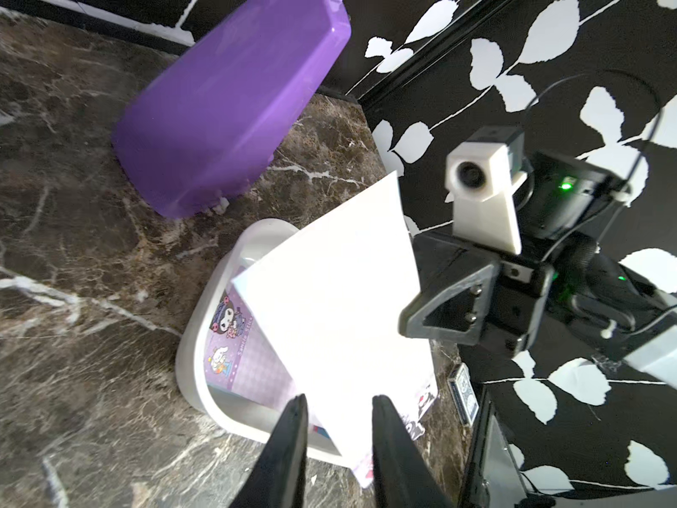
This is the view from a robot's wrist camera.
Question: depth check: pixel [468, 390] vs pixel [87, 297], which is farther
Answer: pixel [468, 390]

Question: How far back is pixel [522, 423] relative to pixel [325, 69], as seen by the camera?
Answer: 53.1 centimeters

Question: What depth does the camera see pixel [222, 188] at?
Answer: 25.4 centimeters

Question: How far is pixel [81, 247] from where the picture was taken?
Answer: 20.3 centimeters

